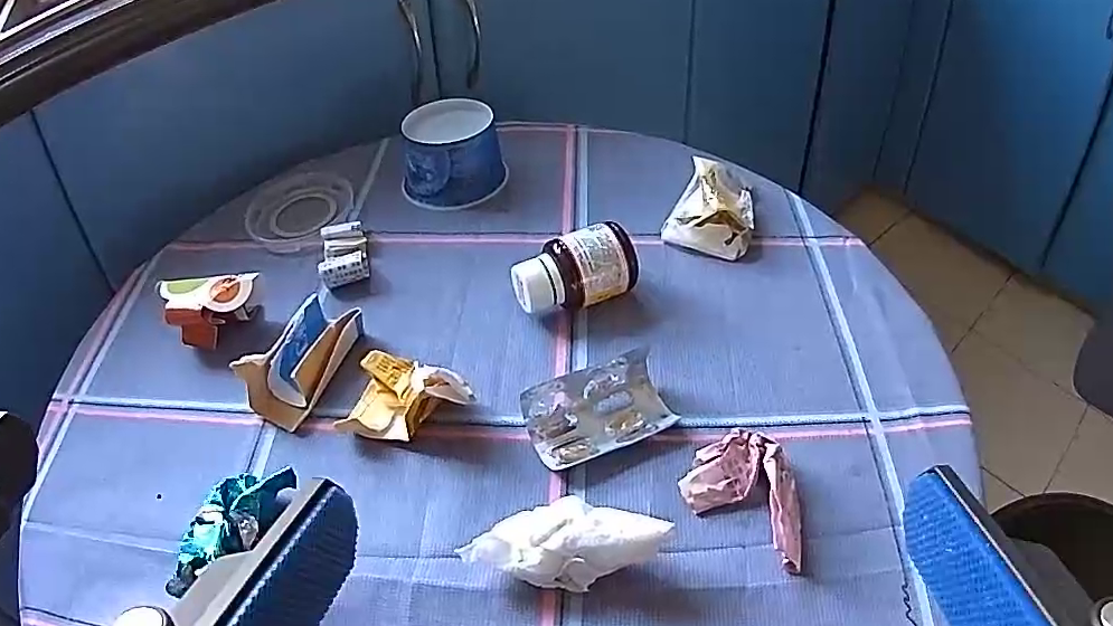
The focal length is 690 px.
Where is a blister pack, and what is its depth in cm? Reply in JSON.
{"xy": [602, 409], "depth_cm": 35.5}
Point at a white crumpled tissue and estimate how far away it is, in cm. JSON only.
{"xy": [567, 540], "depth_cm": 26.6}
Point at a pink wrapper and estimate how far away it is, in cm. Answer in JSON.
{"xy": [743, 481], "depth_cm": 32.1}
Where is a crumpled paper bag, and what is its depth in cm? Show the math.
Position in the image: (715, 221)
Edges: (679, 196), (754, 227)
Span in the image = sqrt((754 - 679)**2 + (227 - 196)**2) = 81 px
Physical span ~ 5.7 cm
Depth = focal length * physical span / span in the image = 690 * 5.7 / 81 = 48.6 cm
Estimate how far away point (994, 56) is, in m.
1.198
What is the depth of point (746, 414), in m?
0.364
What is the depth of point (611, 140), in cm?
57.1
